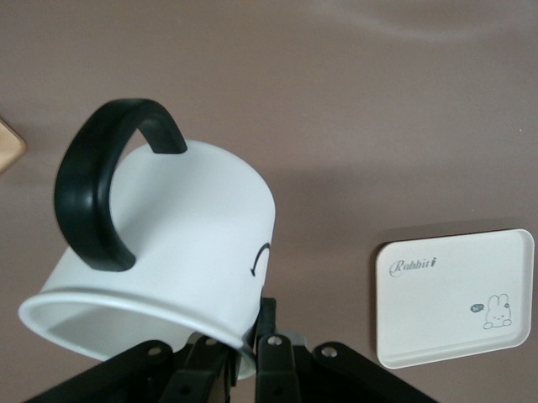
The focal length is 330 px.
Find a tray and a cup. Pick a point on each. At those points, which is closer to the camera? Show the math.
Tray: at (458, 297), depth ≈ 57.2 cm
Cup: at (177, 236), depth ≈ 12.0 cm
Comparison: 12.0 < 57.2
Closer: cup
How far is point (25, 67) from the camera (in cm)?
41.5
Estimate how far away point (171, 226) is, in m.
0.122
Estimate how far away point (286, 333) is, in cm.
13.1
